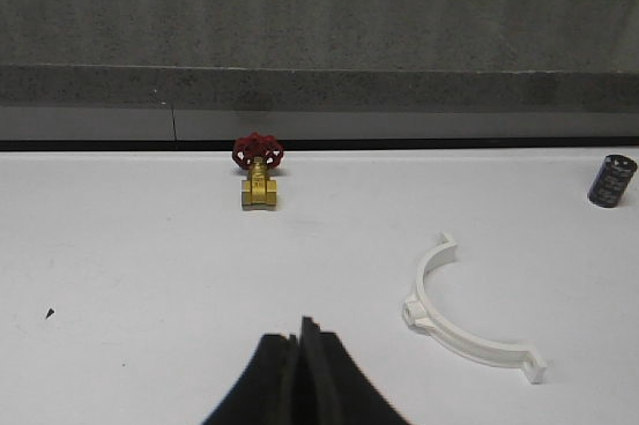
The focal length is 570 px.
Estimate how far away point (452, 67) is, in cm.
57.8
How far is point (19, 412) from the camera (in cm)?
37.2
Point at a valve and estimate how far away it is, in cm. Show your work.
Position in the image: (258, 153)
Edge pixels: (257, 133), (257, 207)
Span in pixels = 207 - 133 = 74 px
True span ~ 7.4 cm
Distance from the camera = focal length * true span / span in pixels = 570 * 7.4 / 74 = 57.0 cm
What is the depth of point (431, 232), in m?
0.533
